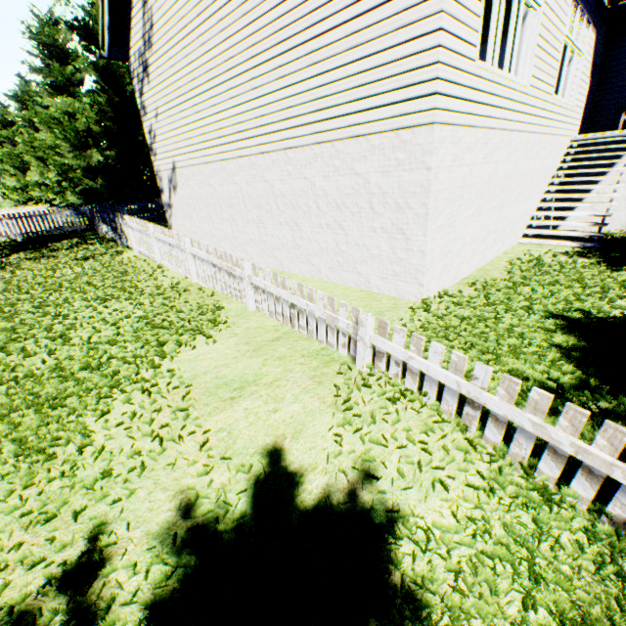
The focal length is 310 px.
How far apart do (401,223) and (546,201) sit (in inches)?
285

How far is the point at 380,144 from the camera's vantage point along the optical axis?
16.0ft

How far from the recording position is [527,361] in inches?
139

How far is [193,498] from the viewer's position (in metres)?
2.42

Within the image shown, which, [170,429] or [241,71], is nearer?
[170,429]

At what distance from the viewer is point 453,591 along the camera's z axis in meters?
1.95

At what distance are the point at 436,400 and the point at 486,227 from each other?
16.7 feet

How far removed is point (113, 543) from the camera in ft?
7.23

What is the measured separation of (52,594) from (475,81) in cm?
730

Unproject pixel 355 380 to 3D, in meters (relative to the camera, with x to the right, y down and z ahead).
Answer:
(0.45, 0.72, 3.30)

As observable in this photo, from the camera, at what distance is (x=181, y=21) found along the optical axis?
729 cm

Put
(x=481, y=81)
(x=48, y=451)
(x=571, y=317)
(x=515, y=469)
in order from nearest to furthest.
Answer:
(x=515, y=469)
(x=48, y=451)
(x=571, y=317)
(x=481, y=81)

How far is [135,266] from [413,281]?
812 cm

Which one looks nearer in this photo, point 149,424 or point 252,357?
point 149,424

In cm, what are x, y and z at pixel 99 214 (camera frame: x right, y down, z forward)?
(-992, -456, 1452)

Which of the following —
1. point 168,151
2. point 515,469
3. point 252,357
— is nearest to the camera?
point 515,469

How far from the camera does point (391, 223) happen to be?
5.20 m

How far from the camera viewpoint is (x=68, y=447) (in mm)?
2975

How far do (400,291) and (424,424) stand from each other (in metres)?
3.08

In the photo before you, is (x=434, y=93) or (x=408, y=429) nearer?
(x=408, y=429)

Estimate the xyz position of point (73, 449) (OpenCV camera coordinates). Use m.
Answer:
(-2.26, 1.29, 2.95)

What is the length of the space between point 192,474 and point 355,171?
4974mm

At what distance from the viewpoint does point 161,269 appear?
8766 mm
